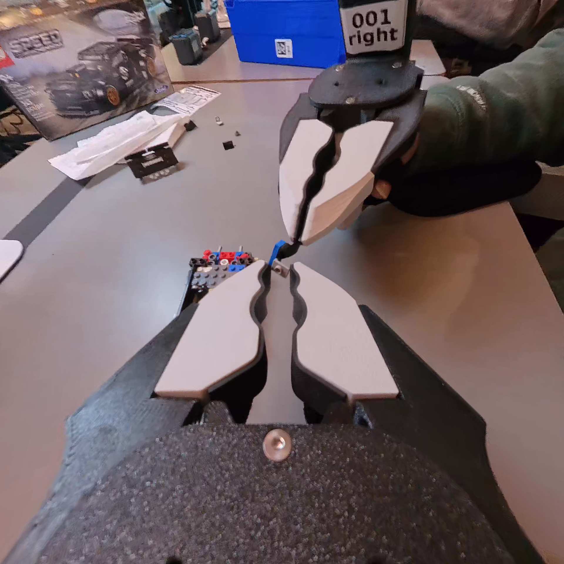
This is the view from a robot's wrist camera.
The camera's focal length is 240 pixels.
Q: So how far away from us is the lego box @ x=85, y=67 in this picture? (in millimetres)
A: about 407 mm
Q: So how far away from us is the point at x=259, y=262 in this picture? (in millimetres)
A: about 122 mm
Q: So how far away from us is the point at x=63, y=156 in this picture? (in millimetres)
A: about 403 mm
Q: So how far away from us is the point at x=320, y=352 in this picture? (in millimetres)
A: about 74 mm
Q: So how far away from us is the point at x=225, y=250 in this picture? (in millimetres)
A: about 265 mm
